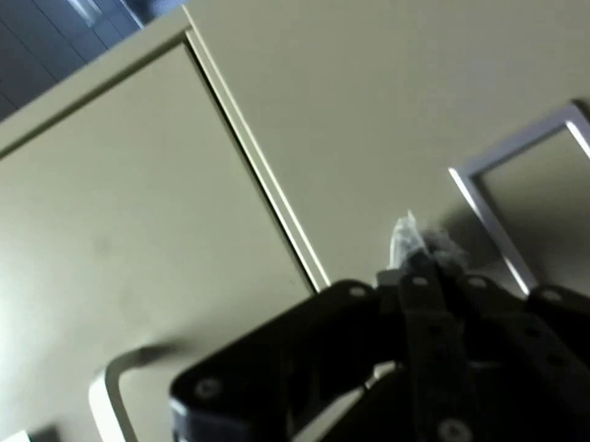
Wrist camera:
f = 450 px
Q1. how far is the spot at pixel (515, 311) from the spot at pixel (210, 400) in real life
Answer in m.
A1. 0.075 m

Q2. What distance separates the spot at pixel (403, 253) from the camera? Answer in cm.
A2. 15.4 cm

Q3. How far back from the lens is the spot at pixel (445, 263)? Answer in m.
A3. 0.138 m

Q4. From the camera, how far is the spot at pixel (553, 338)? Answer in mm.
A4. 91 mm

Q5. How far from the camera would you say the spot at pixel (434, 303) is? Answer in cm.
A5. 11.2 cm

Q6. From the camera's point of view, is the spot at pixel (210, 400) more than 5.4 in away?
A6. Nope

